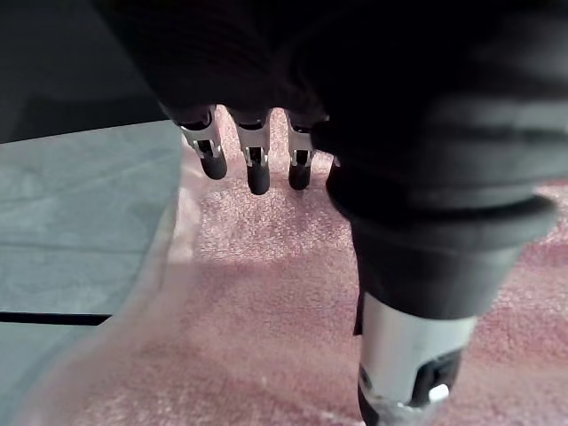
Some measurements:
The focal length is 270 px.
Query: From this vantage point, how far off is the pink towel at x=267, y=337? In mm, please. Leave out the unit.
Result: 145
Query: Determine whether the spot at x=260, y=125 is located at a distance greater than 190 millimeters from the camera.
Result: no
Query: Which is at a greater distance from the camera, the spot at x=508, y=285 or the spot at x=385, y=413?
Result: spot at x=508, y=285
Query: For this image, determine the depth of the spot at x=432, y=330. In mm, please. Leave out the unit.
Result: 71
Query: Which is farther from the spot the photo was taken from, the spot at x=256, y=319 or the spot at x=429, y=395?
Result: spot at x=256, y=319
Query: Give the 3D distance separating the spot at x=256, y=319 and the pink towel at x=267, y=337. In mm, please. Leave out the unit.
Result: 12
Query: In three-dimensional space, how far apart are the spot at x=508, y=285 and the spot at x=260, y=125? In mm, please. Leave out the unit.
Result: 153
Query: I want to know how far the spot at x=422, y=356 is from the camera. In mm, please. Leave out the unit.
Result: 75
